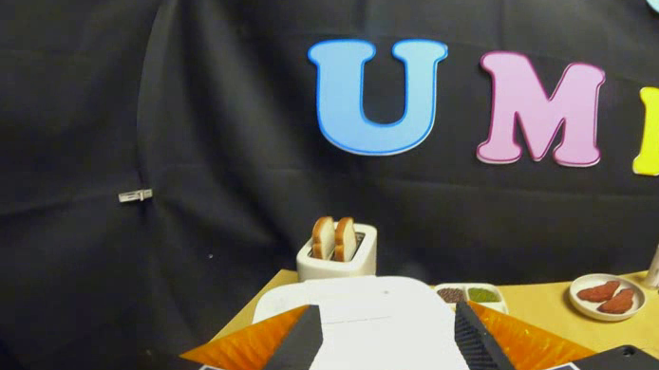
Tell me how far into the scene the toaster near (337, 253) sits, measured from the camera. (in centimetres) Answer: In this image, the depth of the toaster near (337, 253) is roughly 52.8 cm.
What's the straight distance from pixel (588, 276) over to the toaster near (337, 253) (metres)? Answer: The real-world distance between pixel (588, 276) and the toaster near (337, 253) is approximately 0.614 m.
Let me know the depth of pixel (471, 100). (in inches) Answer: The depth of pixel (471, 100) is 24.1 in.
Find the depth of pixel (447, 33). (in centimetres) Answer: Pixel (447, 33) has a depth from the camera of 58.6 cm.
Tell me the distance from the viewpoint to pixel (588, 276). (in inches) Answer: Looking through the camera, pixel (588, 276) is about 19.9 in away.
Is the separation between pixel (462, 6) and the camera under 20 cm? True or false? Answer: false
